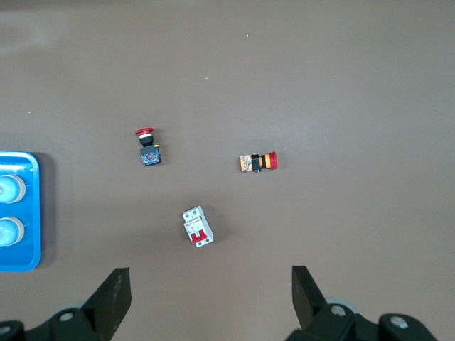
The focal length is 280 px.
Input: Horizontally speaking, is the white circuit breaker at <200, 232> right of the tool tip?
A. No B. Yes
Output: A
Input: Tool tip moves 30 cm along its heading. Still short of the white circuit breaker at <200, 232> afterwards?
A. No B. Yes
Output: B
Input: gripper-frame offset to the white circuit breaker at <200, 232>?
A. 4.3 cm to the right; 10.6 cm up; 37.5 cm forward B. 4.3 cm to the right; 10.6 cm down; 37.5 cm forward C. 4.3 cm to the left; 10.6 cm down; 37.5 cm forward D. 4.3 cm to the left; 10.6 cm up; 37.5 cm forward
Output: C
